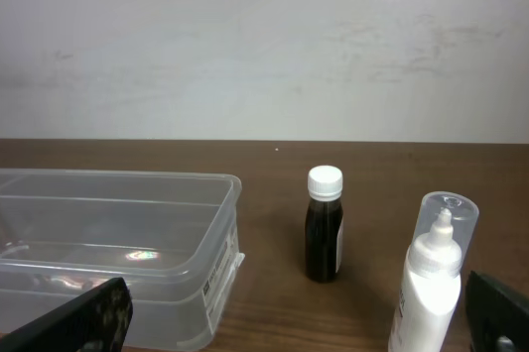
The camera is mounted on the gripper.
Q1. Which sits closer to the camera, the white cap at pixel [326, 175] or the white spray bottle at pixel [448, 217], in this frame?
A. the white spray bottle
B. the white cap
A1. A

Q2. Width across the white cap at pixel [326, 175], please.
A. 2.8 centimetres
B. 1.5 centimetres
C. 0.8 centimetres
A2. A

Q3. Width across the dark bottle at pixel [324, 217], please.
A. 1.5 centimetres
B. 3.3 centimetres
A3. B

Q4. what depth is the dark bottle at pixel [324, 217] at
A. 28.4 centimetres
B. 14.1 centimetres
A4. A

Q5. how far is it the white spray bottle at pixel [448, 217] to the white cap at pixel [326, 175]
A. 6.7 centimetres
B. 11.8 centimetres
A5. B

